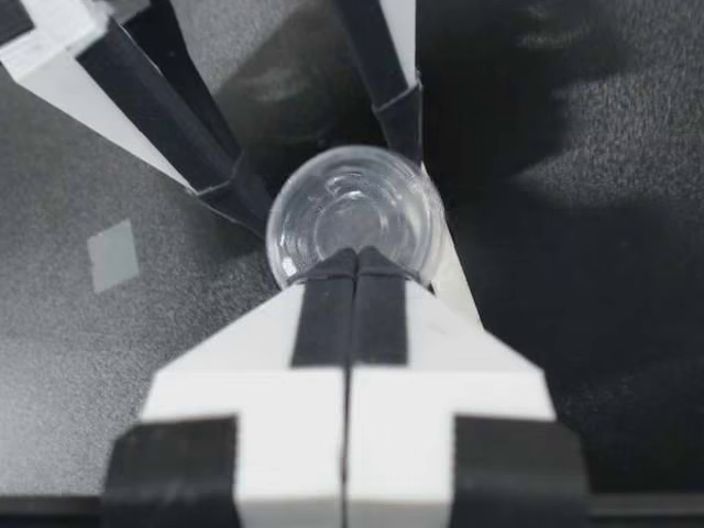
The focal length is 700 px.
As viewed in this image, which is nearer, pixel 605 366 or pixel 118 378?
pixel 605 366

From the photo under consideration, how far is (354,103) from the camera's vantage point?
0.716 feet

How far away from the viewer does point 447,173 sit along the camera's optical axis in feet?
0.657

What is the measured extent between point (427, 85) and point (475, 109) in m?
0.018

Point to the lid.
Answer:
[352,210]

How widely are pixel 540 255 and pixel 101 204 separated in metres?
0.153

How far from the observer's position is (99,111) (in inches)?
5.69

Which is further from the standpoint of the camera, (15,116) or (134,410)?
(15,116)

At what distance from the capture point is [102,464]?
0.220m

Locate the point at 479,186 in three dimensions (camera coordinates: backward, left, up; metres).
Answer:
(-0.196, -0.036, 0.025)

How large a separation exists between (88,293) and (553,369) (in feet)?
0.509

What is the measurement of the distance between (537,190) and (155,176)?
0.424 feet

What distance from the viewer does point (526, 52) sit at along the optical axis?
20.1 cm

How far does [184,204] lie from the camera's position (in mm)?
234

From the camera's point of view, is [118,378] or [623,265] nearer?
[623,265]

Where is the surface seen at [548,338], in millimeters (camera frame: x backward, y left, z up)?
(-178, -51, -16)

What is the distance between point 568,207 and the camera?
0.185 metres

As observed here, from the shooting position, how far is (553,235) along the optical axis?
0.605 ft
